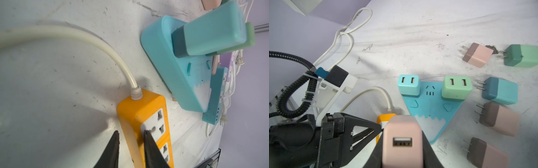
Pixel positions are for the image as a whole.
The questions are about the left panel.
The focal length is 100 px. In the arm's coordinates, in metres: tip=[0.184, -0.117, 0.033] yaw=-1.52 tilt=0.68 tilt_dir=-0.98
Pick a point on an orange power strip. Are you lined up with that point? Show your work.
Orange power strip: pixel (145, 106)
Spot straight below the gripper: (132, 137)
Offset right in the image ≈ 0.013 m
Offset up in the image ≈ 0.029 m
Image right, in the arm's axes = (cos(yaw), sin(yaw)) = (cos(-1.52), sin(-1.52)) = (0.051, -0.999)
Image up, in the arm's axes = (-sin(yaw), cos(yaw)) = (0.999, 0.051)
Move = offset right · image right + offset up · image up = 0.013 · (0.051, -0.999) + 0.029 · (0.999, 0.051) = (0.030, -0.012) m
Goal = tip + move = (0.184, -0.117) + (0.030, -0.012) = (0.214, -0.129) m
Length of the move = √(0.030² + (-0.012)²) = 0.032 m
Lined up (within 0.02 m)? 0.032 ≥ 0.02, so no
